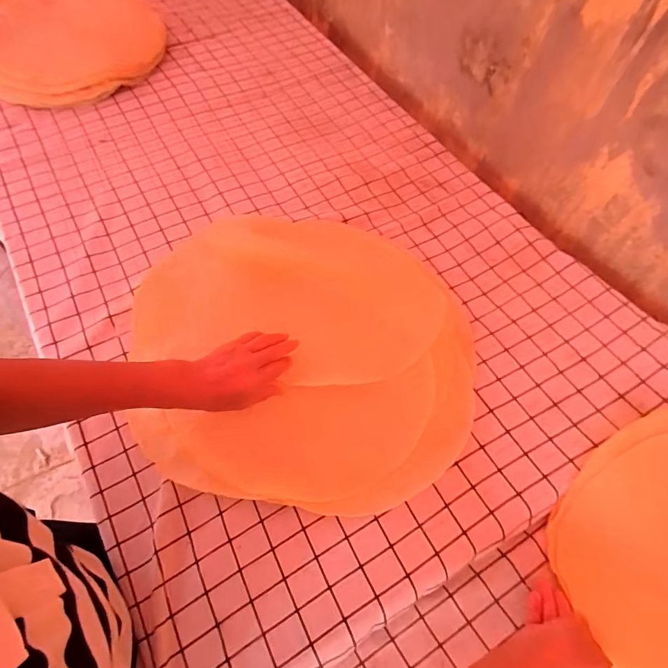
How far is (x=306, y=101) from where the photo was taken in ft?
3.06

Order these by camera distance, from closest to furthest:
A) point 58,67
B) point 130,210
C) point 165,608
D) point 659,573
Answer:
point 165,608, point 659,573, point 130,210, point 58,67

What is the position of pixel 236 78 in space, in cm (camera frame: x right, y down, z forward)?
(-21.7, -54.7, 95.0)

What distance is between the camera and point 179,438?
0.50 m

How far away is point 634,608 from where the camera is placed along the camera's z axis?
1.603 ft

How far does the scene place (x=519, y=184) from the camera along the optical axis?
0.87 metres

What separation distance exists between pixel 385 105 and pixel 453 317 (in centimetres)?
54.8

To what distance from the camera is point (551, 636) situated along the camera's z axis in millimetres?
391

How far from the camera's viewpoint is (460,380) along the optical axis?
59.4 cm

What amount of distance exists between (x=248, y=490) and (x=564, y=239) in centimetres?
73.0

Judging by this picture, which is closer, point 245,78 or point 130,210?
point 130,210

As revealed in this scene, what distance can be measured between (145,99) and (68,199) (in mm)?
304

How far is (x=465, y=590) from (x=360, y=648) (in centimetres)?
13.8

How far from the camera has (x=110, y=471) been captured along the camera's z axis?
49.5 centimetres

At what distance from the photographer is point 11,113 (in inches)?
32.82

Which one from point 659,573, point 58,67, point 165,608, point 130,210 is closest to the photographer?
point 165,608

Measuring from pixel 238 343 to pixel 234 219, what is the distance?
0.27m

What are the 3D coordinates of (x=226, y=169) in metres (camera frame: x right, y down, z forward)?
(-0.204, -0.301, 0.801)

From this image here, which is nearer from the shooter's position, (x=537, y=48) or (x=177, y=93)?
(x=537, y=48)

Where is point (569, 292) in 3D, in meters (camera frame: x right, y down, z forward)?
(0.362, -0.061, 0.696)

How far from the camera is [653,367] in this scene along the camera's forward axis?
61.6 centimetres

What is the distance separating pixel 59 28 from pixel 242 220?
27.75 inches

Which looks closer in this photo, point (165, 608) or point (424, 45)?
point (165, 608)
